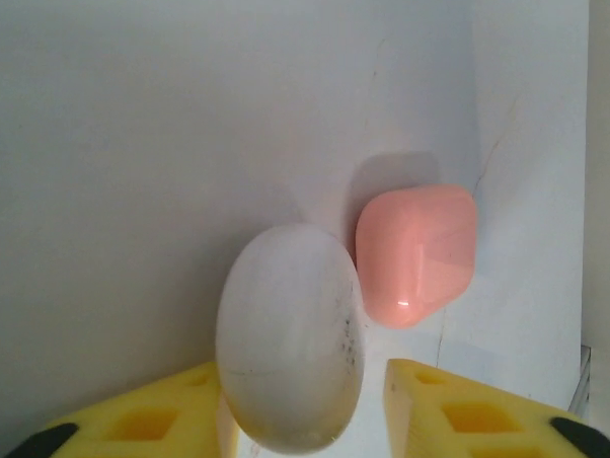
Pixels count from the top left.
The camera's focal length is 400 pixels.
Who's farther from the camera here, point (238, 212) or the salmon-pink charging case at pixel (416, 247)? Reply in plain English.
In this photo, of point (238, 212) and the salmon-pink charging case at pixel (416, 247), the more distant one is the salmon-pink charging case at pixel (416, 247).

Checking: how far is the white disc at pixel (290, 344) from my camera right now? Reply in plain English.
The estimated depth of the white disc at pixel (290, 344) from the camera is 0.069 metres.

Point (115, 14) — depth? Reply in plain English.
In camera coordinates, point (115, 14) has a depth of 0.071 metres.

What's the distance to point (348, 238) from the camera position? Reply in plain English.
Point (348, 238) lies at roughly 0.124 metres from the camera.

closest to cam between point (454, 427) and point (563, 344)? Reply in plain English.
Comparing point (454, 427) with point (563, 344), the nearer to the camera is point (454, 427).

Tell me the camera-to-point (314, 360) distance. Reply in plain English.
The camera is separated from point (314, 360) by 0.070 metres.

